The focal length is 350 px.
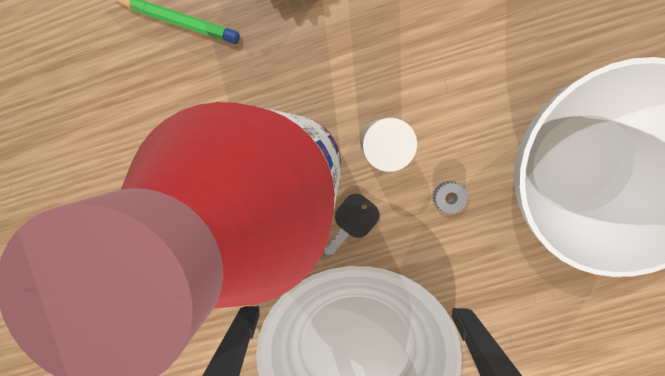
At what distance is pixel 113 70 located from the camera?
0.24 m

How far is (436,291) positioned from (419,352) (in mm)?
47

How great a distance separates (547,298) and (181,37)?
31.3cm

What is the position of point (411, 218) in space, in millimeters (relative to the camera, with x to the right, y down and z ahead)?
(55, 22, 248)

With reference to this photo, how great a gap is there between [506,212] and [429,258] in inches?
2.43

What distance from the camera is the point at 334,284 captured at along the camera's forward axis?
0.802 feet

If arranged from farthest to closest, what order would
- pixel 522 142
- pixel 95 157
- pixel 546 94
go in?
1. pixel 95 157
2. pixel 546 94
3. pixel 522 142

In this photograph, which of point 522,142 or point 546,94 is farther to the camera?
point 546,94

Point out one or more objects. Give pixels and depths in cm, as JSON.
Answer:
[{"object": "cylinder", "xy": [388, 144], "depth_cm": 18.8}, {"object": "gear", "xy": [456, 202], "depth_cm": 23.7}, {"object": "pencil", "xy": [183, 20], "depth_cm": 22.5}, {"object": "key", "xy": [353, 220], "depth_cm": 24.7}, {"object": "bottle", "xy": [159, 254], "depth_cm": 5.1}, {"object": "bowl", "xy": [599, 171], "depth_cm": 23.3}]

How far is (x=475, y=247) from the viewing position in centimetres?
25.0

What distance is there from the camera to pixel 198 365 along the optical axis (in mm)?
276

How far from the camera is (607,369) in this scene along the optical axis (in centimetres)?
26.2

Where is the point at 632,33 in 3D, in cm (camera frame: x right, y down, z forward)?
(18.8, -9.7, 22.1)

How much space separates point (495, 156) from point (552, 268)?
92 mm

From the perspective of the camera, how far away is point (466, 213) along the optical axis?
246 mm

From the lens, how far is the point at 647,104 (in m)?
0.21

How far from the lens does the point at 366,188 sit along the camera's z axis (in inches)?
9.68

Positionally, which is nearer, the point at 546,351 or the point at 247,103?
the point at 247,103
